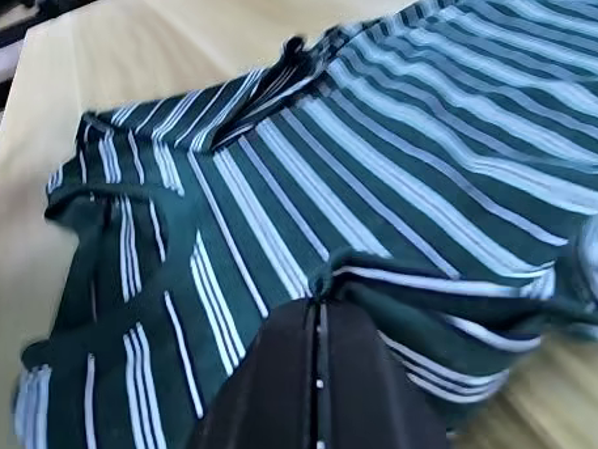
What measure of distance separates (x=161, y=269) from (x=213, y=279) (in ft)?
0.11

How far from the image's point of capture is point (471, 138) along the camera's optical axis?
0.20 metres

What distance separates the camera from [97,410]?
14.9cm

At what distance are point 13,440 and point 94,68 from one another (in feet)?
1.51

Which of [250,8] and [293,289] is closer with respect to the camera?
[293,289]

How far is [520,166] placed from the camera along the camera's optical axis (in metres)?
0.18

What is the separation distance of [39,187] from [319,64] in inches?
9.15

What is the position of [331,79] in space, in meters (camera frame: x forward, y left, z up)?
(0.303, -0.024, 0.105)

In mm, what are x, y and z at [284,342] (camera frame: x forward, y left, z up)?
(73, 3, -22)

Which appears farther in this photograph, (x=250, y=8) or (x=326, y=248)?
(x=250, y=8)

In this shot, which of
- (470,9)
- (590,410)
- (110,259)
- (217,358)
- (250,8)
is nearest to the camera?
(590,410)

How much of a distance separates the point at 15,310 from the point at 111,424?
0.12m

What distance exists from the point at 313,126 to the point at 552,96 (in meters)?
0.13

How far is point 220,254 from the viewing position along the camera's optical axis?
0.20m

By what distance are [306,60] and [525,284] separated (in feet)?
0.81

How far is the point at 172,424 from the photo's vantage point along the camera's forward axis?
13.7cm

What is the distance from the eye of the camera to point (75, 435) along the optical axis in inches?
5.69

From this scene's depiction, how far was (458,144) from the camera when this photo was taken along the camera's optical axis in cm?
20.3

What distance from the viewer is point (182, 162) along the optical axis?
10.75 inches

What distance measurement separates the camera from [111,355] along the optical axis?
16.7cm

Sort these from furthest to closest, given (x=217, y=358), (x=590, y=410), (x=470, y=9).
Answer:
(x=470, y=9) → (x=217, y=358) → (x=590, y=410)

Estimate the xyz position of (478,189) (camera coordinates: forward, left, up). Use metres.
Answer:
(0.173, -0.079, 0.015)

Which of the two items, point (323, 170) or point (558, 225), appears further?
point (323, 170)
